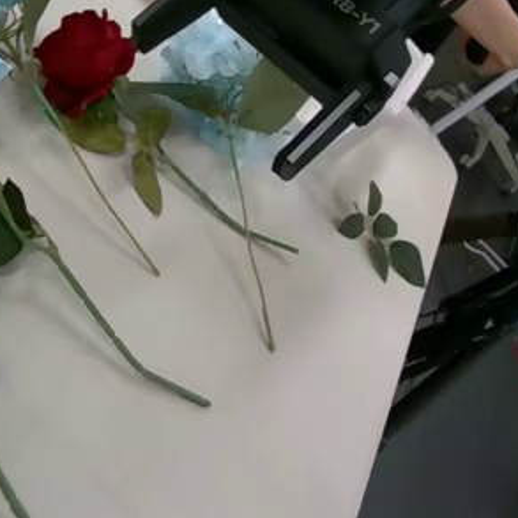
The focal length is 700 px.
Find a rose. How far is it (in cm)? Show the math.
Pixel: (83, 59)
Endpoints: (44, 92), (118, 27)
Size in the image = sqrt((118 - 44)^2 + (92 - 27)^2) = 98 px
True size: about 8.1 cm
Depth = focal length * true size / size in the image = 700 * 8.1 / 98 = 57.9 cm
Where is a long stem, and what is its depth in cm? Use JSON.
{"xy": [50, 114], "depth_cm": 55.1}
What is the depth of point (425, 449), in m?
2.080
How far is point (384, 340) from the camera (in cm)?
72.3
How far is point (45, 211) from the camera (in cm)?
51.7
